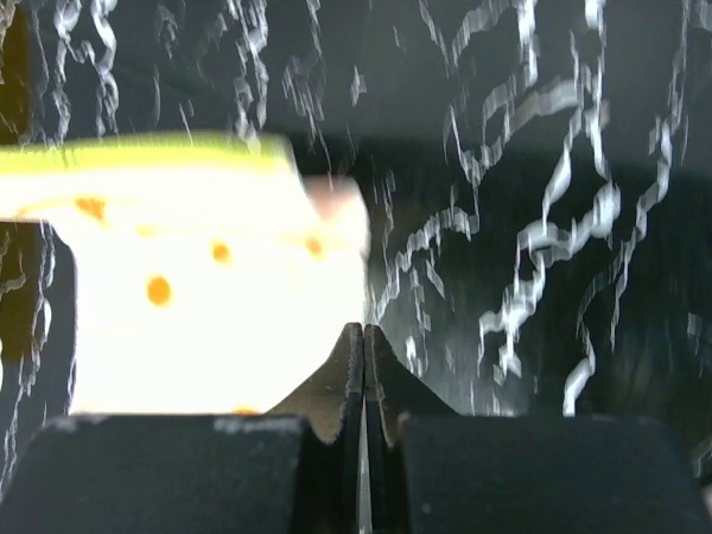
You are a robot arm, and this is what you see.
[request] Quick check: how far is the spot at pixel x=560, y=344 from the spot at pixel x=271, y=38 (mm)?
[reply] 262mm
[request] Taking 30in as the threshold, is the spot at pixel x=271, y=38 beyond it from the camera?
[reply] no
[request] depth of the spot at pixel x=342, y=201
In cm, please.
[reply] 29.1cm
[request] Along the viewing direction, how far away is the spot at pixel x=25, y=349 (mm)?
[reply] 409mm
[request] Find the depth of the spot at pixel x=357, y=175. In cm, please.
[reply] 28.9cm
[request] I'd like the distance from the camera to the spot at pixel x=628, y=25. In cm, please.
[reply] 23.2cm
